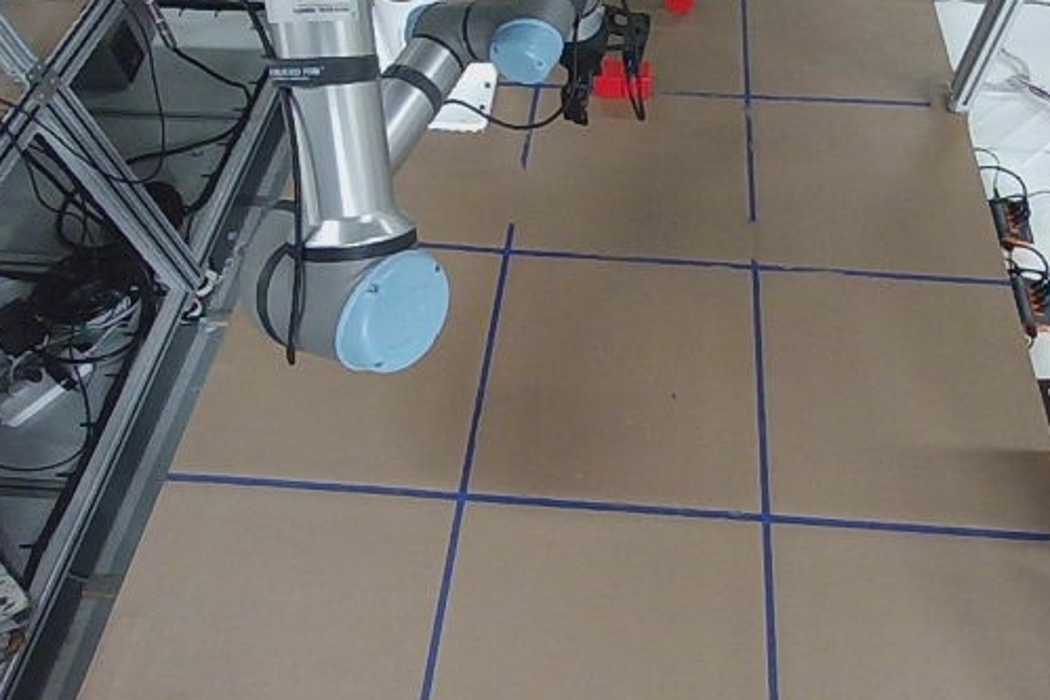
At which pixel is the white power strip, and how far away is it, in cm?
(30, 400), 188.0 cm
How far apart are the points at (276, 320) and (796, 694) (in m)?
0.703
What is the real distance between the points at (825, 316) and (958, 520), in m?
0.335
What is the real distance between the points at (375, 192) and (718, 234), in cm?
70.1
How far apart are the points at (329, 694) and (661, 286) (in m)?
0.695
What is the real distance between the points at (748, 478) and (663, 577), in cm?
17.4
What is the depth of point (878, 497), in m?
1.026
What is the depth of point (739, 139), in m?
1.399
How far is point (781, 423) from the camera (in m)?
1.084
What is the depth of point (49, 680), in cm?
166.2
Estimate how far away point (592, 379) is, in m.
1.121
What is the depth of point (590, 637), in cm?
92.6
